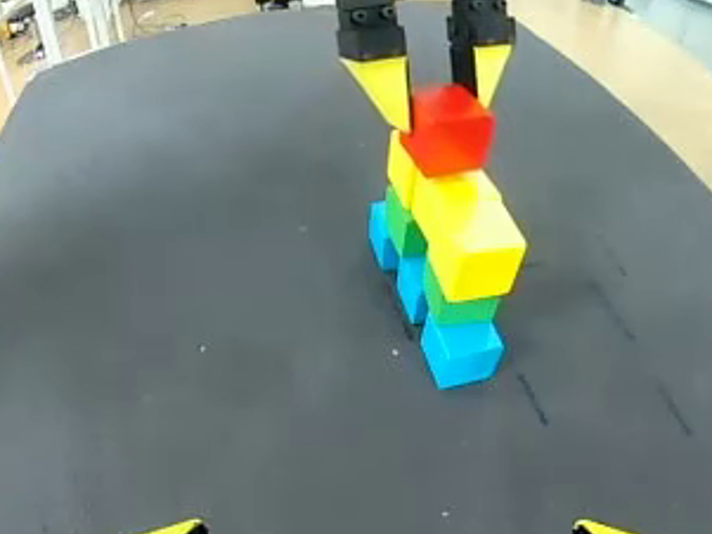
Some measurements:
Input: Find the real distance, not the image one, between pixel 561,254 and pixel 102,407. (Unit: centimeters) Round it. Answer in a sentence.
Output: It comes to 30 centimeters.
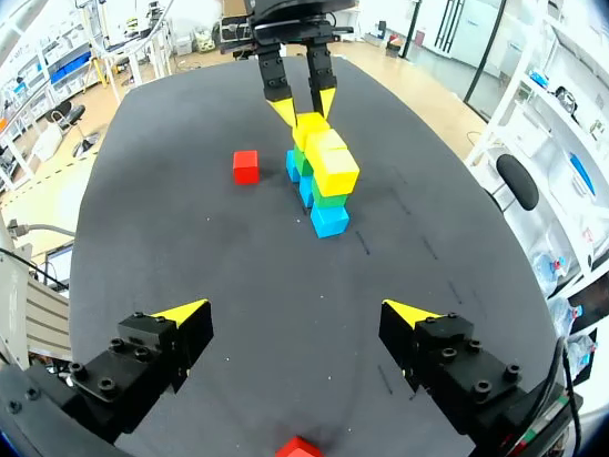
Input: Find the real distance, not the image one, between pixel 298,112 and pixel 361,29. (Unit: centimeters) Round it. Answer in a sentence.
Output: It comes to 399 centimeters.
